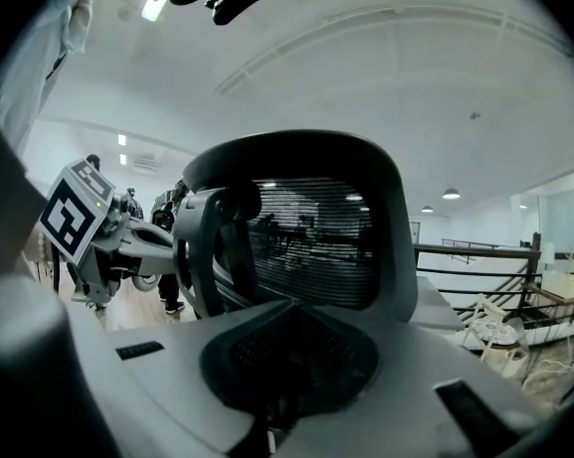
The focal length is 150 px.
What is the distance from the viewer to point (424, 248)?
1019mm

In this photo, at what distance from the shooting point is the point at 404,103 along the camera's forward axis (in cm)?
170.5

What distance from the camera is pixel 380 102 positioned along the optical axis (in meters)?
1.846

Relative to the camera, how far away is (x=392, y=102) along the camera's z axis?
5.813ft

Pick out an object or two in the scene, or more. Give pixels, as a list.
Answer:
- backrest [317,241]

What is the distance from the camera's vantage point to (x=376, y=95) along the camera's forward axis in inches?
68.34
